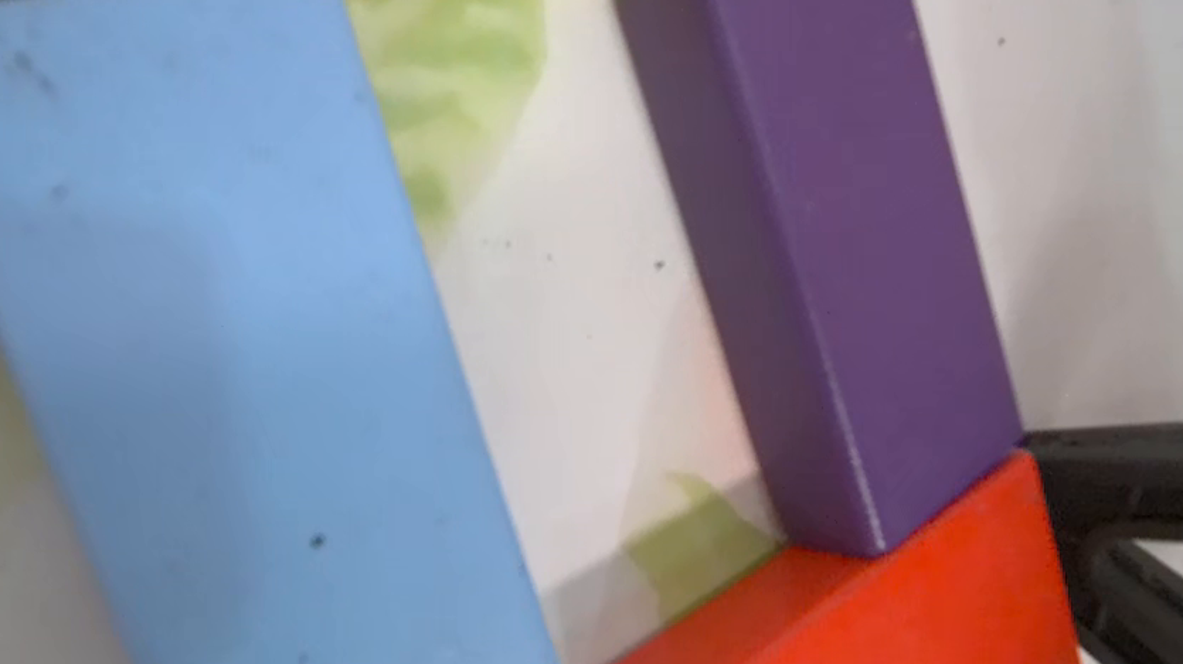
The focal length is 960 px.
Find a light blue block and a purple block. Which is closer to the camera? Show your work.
Light blue block: at (145, 122), depth ≈ 6.5 cm
Purple block: at (768, 27), depth ≈ 9.4 cm
Comparison: 6.5 < 9.4
Closer to the camera: light blue block
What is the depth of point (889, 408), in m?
0.103
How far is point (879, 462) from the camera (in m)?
0.102
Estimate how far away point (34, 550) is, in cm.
7.3
